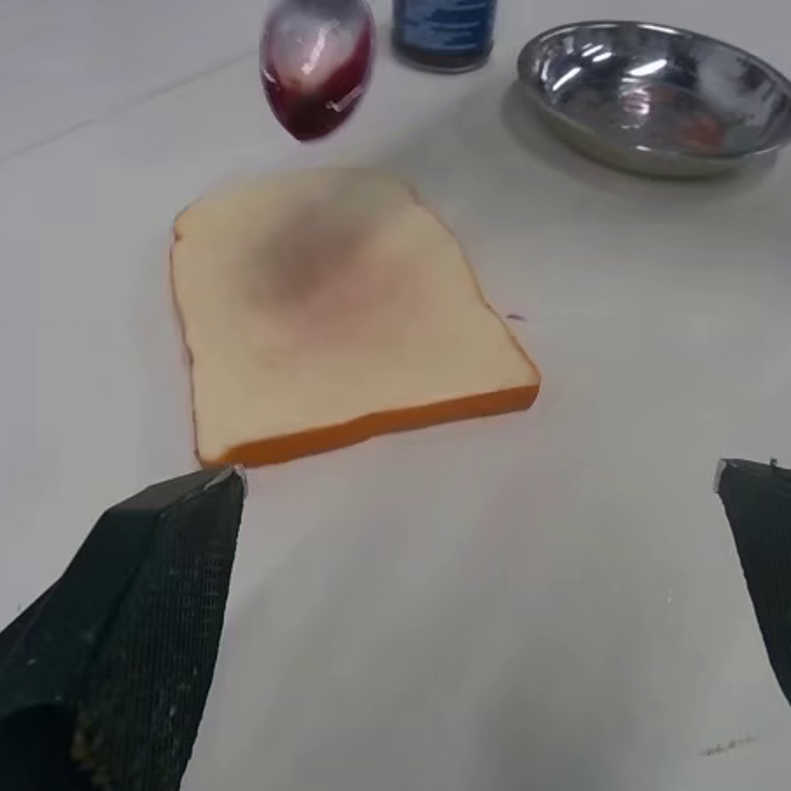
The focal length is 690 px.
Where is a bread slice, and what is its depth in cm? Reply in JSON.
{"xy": [335, 314], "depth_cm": 22.7}
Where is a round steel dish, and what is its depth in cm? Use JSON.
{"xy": [665, 97], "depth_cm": 36.2}
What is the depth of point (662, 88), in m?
0.366
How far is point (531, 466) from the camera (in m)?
0.210
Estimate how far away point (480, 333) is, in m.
0.227
